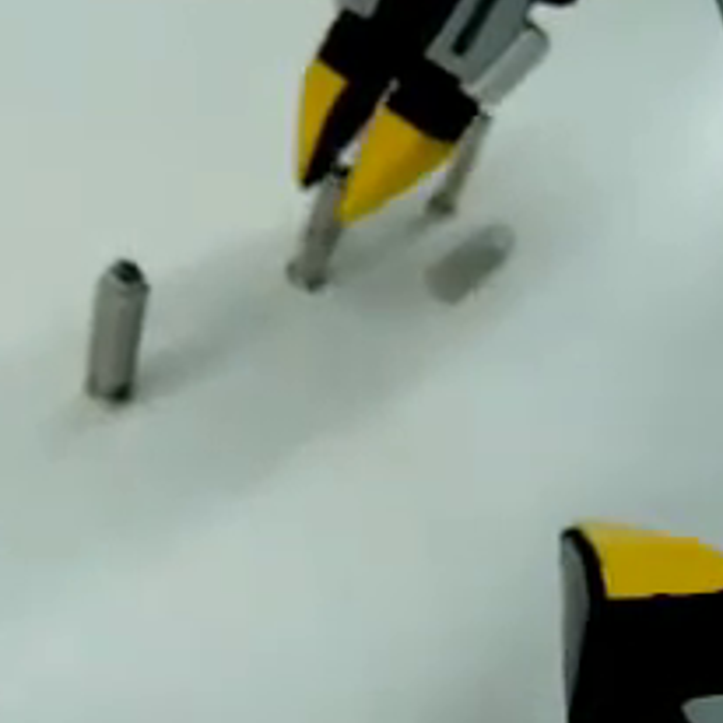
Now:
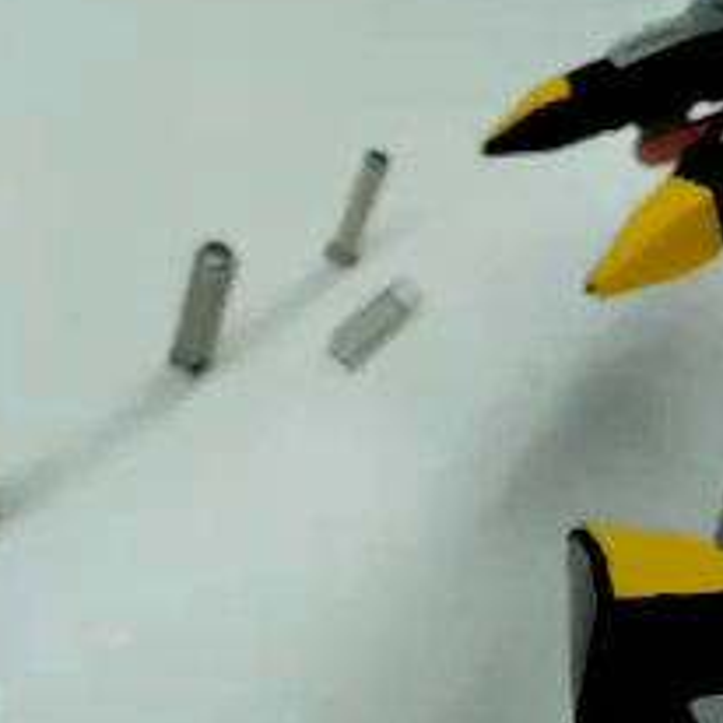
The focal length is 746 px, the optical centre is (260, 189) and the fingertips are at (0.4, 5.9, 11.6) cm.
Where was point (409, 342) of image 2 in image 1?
[500, 286]
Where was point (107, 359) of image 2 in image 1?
[226, 272]
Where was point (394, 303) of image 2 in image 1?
[489, 247]
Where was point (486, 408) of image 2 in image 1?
[569, 347]
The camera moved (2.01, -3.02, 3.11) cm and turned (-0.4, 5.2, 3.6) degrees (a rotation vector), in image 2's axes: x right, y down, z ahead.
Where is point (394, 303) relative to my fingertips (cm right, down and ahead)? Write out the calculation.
In image 1: (489, 247)
Lens distortion: small
With the camera's turn undone = (489, 247) rotated by (0.4, -5.2, -3.6) degrees = (420, 228)
Parallax in y = 228 - 303 = -75 px
Pixels from centre = 228 - 189 = 39 px
Depth = (focal length * move down - pixels from centre * move ahead) / parallax = (746 * (-3.02) - 39 * 3.11) / (-75) = (-2252.92 - 121.29) / (-75) = -2374.21 / (-75) = 31.7 cm
Right of the camera = (x - centre x) * depth / focal length = (394 - 260) * 31.7 / 746 = 5.7 cm
Down from the camera = (y - centre y) * depth / focal length = (303 - 189) * 31.7 / 746 = 4.8 cm
Offset = (right, down, depth) - fingertips = (5.7, 4.8, 31.7) - (0.4, 5.9, 11.6) = (5.3, -1.1, 20.1) cm
Between the fingers? no
